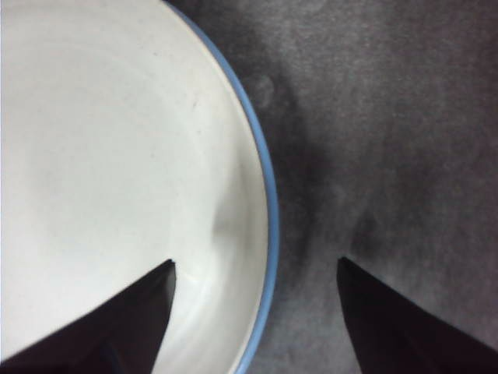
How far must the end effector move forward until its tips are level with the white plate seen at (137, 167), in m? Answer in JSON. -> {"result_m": 0.040}
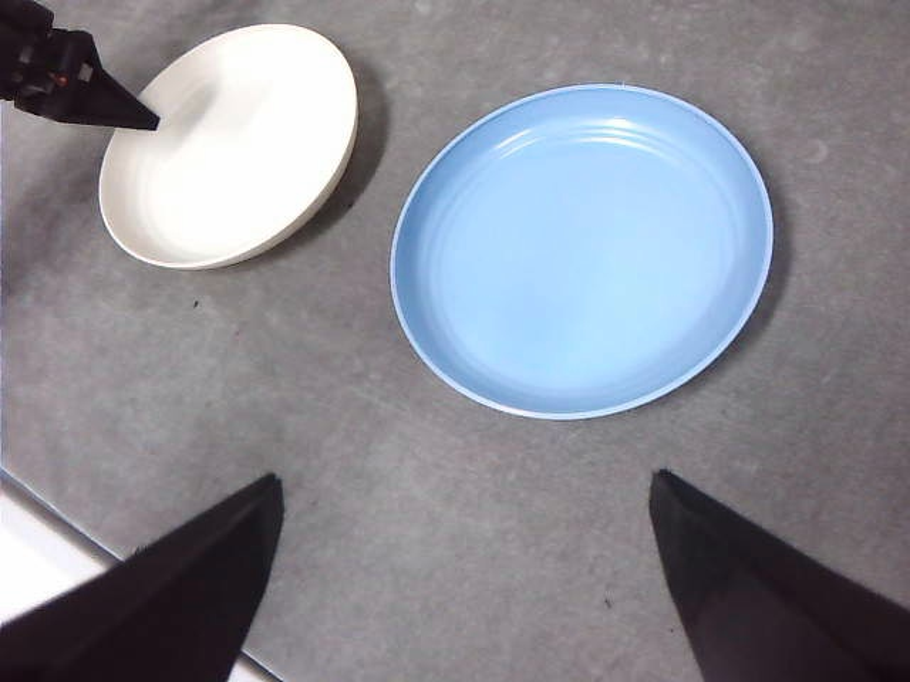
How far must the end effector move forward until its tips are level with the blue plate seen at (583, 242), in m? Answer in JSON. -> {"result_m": 0.252}
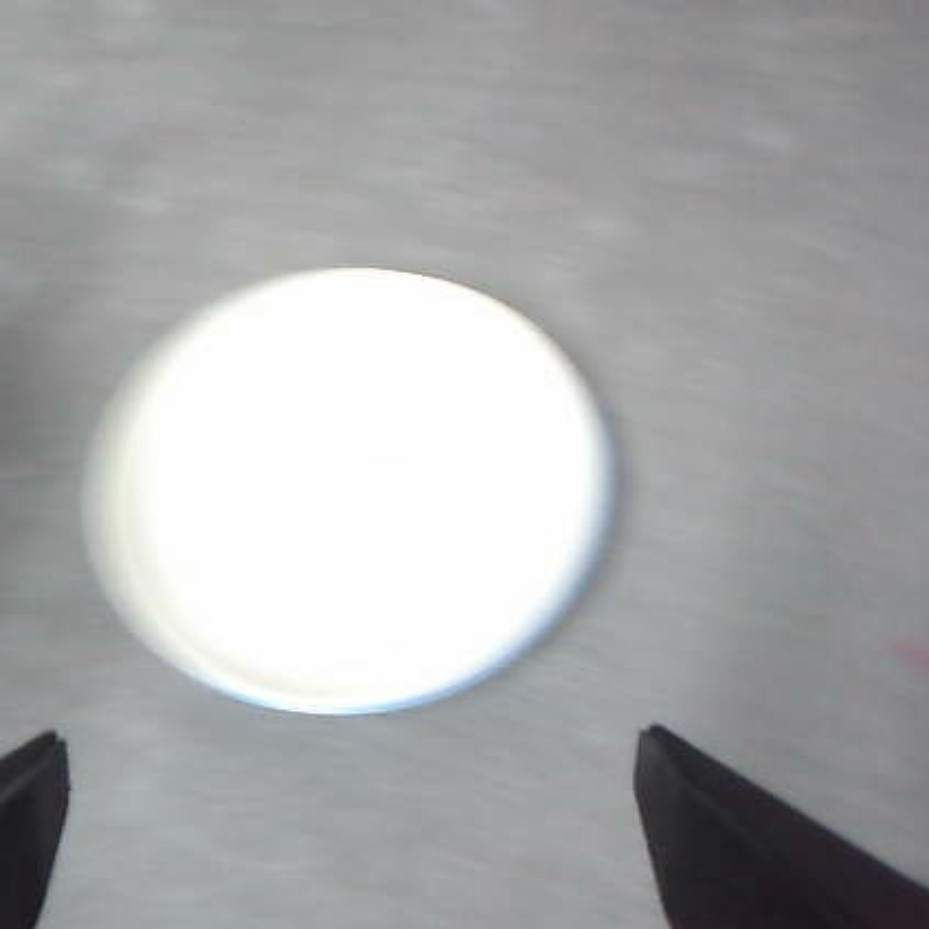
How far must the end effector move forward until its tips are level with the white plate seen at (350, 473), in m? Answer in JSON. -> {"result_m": 0.313}
